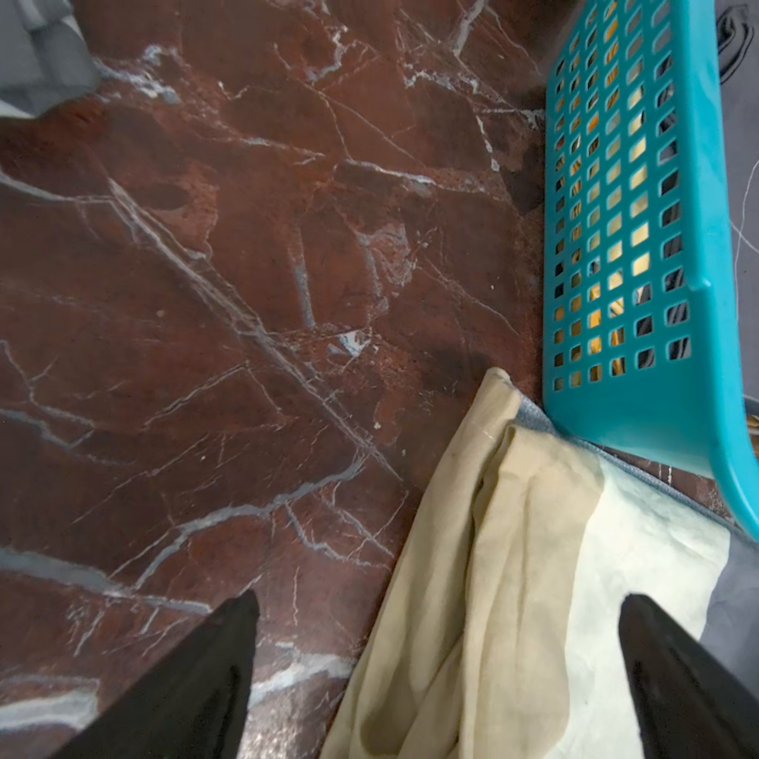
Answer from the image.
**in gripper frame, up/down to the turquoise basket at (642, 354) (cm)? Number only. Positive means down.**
-2.7

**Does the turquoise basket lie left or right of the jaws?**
right

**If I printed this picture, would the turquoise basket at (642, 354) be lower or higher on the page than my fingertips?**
higher

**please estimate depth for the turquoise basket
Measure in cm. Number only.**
14.9

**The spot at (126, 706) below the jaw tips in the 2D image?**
yes

